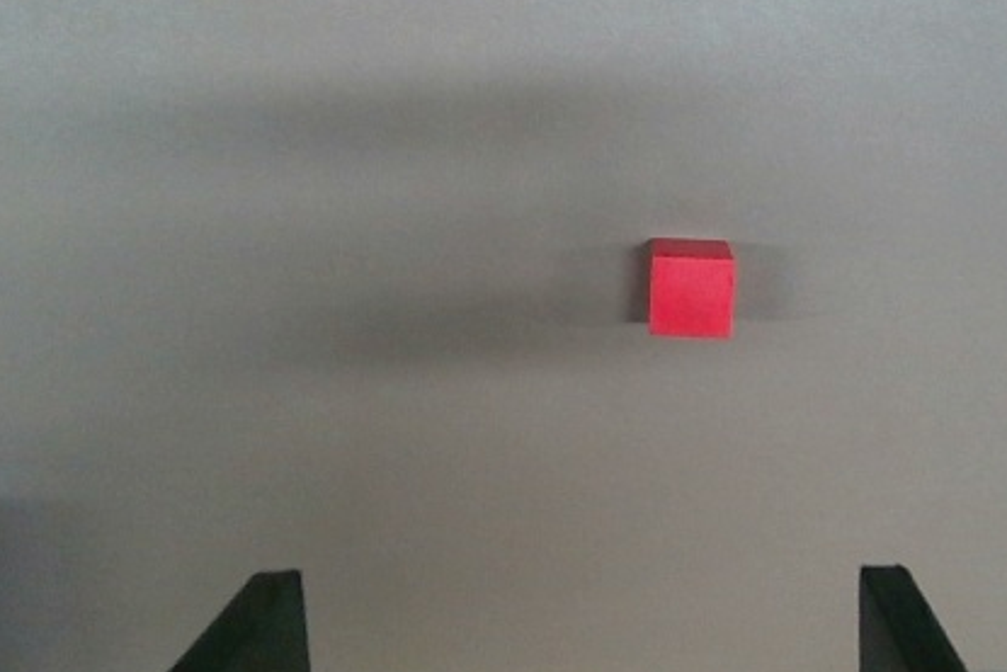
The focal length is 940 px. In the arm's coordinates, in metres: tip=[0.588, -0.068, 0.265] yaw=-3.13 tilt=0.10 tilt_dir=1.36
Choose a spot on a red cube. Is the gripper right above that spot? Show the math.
Red cube: pixel (692, 272)
Where the gripper would land: (629, 244)
Error right in the picture ≈ 0.027 m
Error up in the picture ≈ -0.006 m
Picture right, in the arm's axes = (cos(yaw), sin(yaw)) = (cos(-3.13), sin(-3.13)) = (-1.000, -0.012)
Picture up, in the arm's axes = (-sin(yaw), cos(yaw)) = (0.012, -1.000)
Move = error right * picture right + error up * picture up = 0.027 * (-1.000, -0.012) + (-0.006) * (0.012, -1.000) = (-0.027, 0.006) m
New position = tip + move = (0.588, -0.068) + (-0.027, 0.006) = (0.561, -0.062) m
Length of the move = sqrt((-0.027)^2 + 0.006^2) = 0.028 m
Lined up (within 0.02 m)? 0.028 >= 0.02, so no
